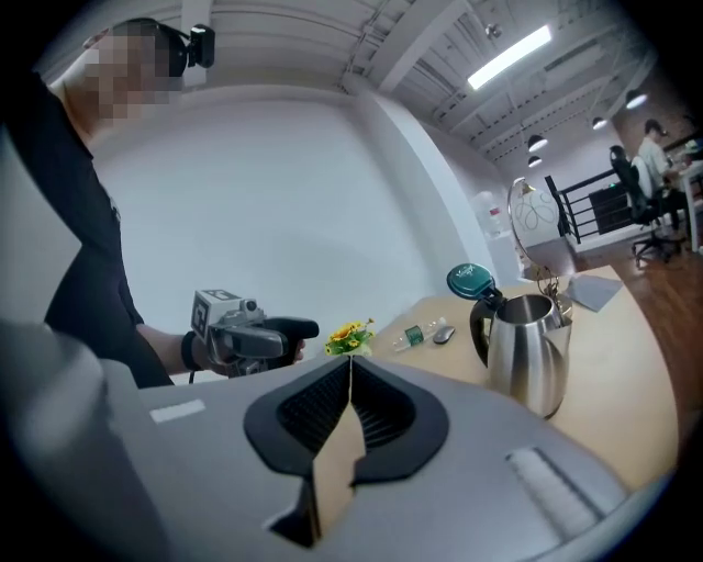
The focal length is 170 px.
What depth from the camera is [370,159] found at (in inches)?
44.50

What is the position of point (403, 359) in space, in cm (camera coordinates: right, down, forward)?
(18.0, 29.4, 54.0)

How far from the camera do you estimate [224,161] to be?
0.665m

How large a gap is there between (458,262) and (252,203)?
52.47 inches

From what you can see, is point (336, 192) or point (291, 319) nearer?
point (291, 319)

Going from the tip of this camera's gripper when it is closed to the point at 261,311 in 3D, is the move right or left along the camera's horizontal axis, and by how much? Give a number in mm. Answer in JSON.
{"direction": "left", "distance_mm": 150}

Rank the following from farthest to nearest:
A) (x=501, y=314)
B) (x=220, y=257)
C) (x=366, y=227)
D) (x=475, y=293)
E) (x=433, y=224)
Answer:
(x=433, y=224) > (x=366, y=227) > (x=220, y=257) > (x=475, y=293) > (x=501, y=314)

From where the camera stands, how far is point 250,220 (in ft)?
2.290

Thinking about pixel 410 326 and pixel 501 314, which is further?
pixel 410 326

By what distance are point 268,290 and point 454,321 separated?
0.805 meters

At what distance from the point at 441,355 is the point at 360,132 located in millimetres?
1678

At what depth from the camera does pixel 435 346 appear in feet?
1.708

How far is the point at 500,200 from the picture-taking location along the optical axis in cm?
314.6

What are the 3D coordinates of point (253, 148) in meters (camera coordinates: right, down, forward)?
(-0.593, -0.764, 0.747)

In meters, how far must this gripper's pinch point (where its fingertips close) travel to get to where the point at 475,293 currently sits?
0.267

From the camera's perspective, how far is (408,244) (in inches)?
43.74

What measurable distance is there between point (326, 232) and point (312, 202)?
0.191 meters

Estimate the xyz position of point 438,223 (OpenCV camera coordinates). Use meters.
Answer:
(0.619, -0.388, 1.087)

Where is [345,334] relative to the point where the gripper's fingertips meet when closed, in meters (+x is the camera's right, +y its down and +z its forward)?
(-0.022, 0.168, 0.512)

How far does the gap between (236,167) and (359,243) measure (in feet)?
2.694

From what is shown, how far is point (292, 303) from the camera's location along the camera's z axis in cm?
72.2

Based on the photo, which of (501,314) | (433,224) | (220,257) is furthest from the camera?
(433,224)

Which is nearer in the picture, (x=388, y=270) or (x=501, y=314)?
(x=501, y=314)

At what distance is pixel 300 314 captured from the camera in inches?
28.70

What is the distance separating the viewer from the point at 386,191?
112.2cm

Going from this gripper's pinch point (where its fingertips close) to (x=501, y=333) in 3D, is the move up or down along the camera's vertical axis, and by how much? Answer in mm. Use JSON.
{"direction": "down", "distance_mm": 34}

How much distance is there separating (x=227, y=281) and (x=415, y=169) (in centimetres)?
135.9
